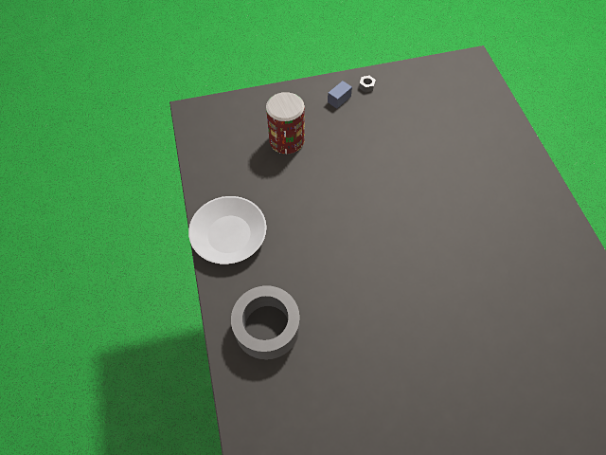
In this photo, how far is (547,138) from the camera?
2084 millimetres

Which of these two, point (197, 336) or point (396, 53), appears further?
point (396, 53)

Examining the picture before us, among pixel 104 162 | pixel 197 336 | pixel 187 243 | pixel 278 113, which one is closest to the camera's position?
pixel 278 113

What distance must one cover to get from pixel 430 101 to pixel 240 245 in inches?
21.18

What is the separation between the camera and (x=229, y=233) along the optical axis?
3.180 ft

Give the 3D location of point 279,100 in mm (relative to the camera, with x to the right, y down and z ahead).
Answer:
(-45, -248, 993)

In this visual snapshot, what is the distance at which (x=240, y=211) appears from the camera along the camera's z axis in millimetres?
987

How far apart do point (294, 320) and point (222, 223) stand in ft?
0.84

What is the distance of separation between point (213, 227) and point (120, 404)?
0.91 m

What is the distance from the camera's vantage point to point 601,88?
2.22m

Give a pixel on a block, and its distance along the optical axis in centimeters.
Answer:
[339,94], 110.5 centimeters

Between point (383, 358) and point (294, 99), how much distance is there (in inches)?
20.17

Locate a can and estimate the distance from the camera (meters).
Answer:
[286,122], 0.976 meters

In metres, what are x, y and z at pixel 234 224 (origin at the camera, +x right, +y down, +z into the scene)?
(-0.132, -0.006, 0.979)

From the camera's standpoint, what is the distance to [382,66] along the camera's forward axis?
118.8 centimetres

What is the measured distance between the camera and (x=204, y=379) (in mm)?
1618

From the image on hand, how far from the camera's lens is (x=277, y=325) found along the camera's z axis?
88.4 cm

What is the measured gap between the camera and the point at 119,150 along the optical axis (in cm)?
206.7

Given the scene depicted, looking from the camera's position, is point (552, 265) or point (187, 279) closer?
point (552, 265)
